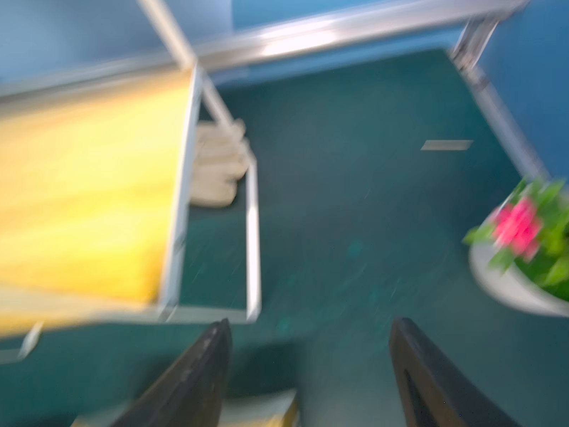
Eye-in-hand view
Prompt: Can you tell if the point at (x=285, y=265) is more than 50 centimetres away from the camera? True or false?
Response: False

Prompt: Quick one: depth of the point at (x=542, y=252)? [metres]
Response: 0.162 metres

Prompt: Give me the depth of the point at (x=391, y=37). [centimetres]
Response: 39.1 centimetres

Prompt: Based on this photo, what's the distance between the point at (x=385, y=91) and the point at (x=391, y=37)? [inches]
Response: 3.9 inches

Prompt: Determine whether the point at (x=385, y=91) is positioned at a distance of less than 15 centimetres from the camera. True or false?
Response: False

